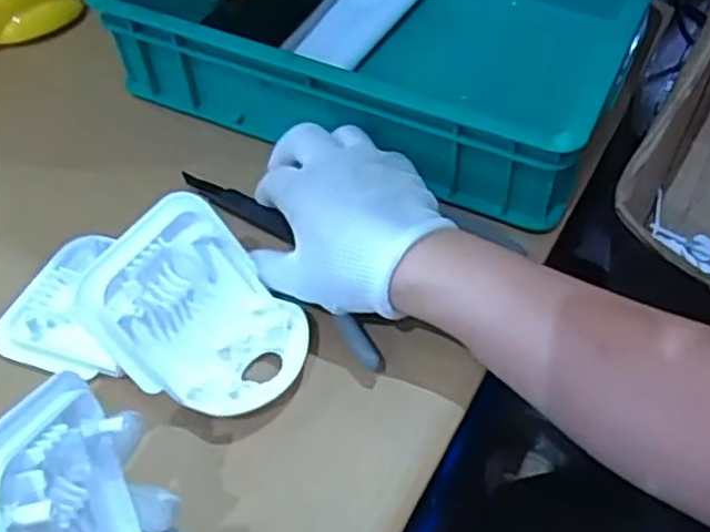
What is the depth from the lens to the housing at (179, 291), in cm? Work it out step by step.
Edge pixels: (123, 233), (275, 403)
Real span parallel to the image plane: about 11.3 cm
Span in pixels = sqrt((275 - 123)^2 + (403 - 233)^2) = 228 px
Focal length: about 750 px
Distance = focal length * real span / span in pixels = 750 * 11.3 / 228 = 37.2 cm
